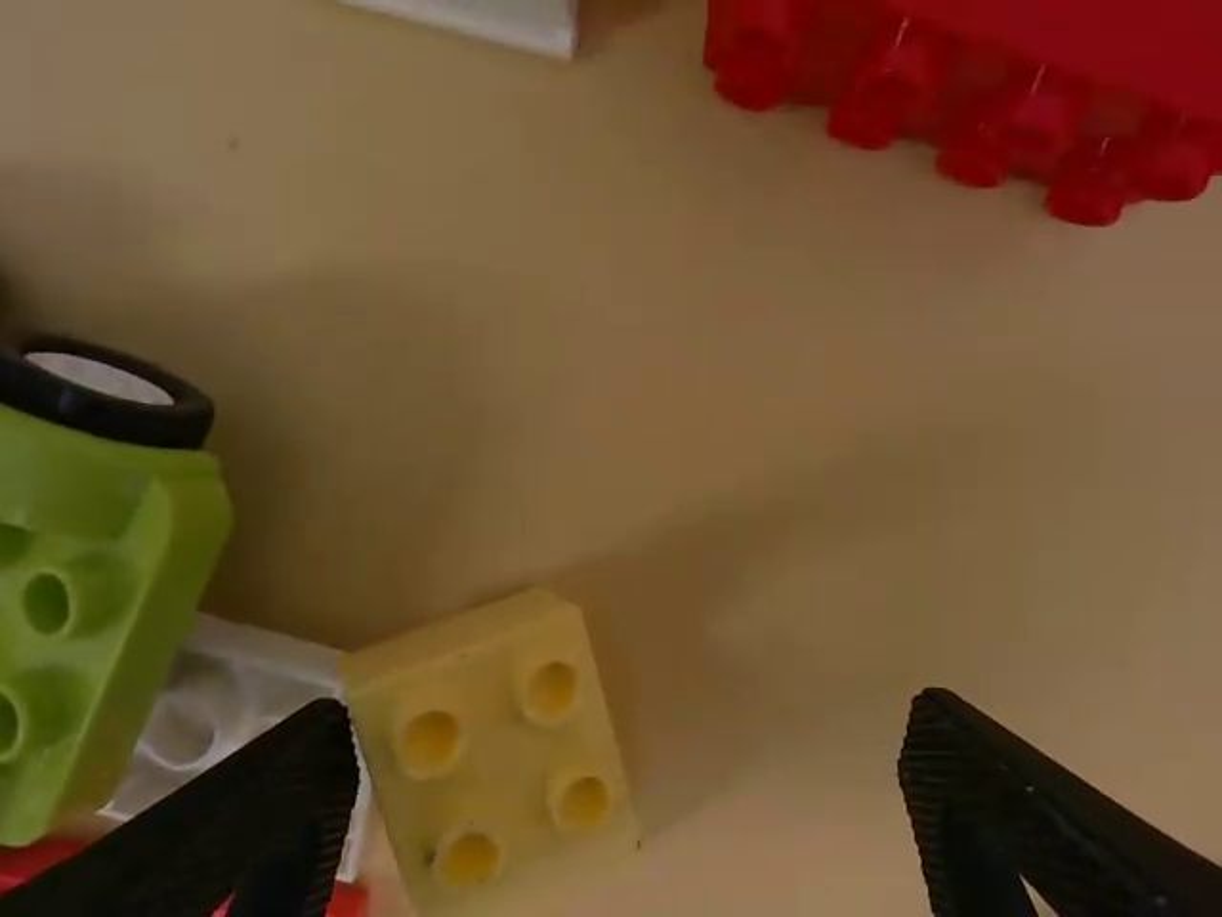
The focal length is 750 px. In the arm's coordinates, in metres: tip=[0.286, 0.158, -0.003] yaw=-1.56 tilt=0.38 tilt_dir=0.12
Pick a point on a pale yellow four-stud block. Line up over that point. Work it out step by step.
Pale yellow four-stud block: pixel (499, 746)
Going straight down, the gripper lands at: (638, 663)
Error right in the picture ≈ -0.018 m
Error up in the picture ≈ -0.003 m
Picture right, in the arm's axes = (cos(yaw), sin(yaw)) = (cos(-1.56), sin(-1.56)) = (0.011, -1.000)
Picture up, in the arm's axes = (-sin(yaw), cos(yaw)) = (1.000, 0.011)
Move = error right × picture right + error up × picture up = -0.018 × (0.011, -1.000) + (-0.003) × (1.000, 0.011) = (-0.003, 0.018) m
Target = tip + move = (0.286, 0.158) + (-0.003, 0.018) = (0.283, 0.176) m
Distance to move = √((-0.003)² + 0.018²) = 0.018 m
Already lined up (within 0.02 m)? 0.018 < 0.02, so yes
